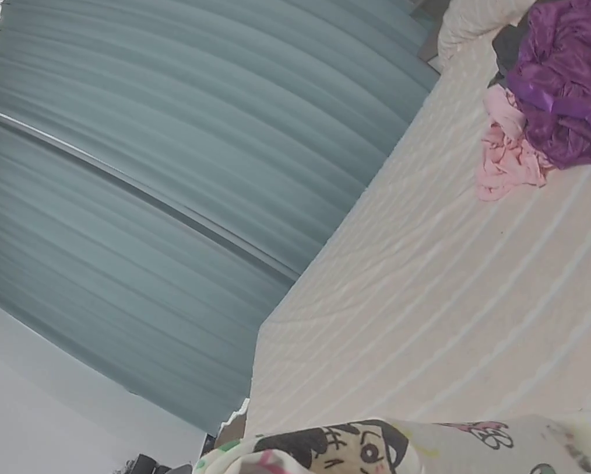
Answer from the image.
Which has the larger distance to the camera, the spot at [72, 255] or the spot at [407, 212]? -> The spot at [72, 255]
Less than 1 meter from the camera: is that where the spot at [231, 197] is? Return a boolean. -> False
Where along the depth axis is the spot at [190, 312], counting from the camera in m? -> 1.87 meters
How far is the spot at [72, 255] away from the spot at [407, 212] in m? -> 1.99 meters
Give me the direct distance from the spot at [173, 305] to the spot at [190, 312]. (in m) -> 0.13 meters
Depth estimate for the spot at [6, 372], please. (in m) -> 1.42 meters
